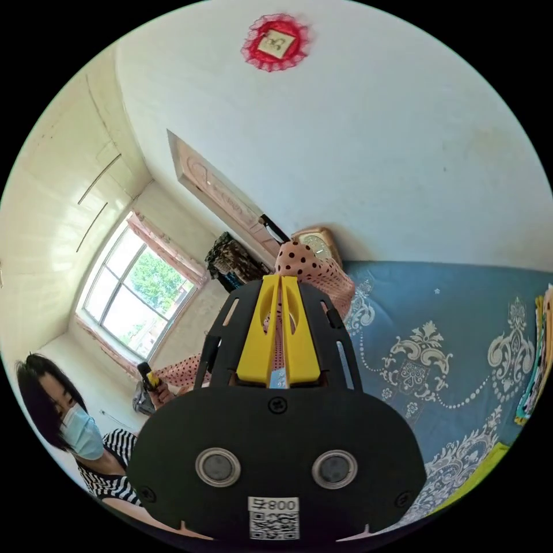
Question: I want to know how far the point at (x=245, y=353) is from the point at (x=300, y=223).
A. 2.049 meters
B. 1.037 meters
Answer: B

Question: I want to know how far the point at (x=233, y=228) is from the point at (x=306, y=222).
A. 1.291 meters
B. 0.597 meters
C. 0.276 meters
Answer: A

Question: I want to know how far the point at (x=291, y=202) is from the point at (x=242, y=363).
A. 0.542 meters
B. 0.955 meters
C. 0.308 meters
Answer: B

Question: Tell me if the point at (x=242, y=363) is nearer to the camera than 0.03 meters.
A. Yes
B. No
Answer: B

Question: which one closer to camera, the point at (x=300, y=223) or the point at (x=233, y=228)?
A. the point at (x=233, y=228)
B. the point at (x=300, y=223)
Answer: B

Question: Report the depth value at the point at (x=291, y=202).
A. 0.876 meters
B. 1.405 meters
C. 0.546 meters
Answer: A

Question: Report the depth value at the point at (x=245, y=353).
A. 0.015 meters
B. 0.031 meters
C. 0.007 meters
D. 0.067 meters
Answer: D

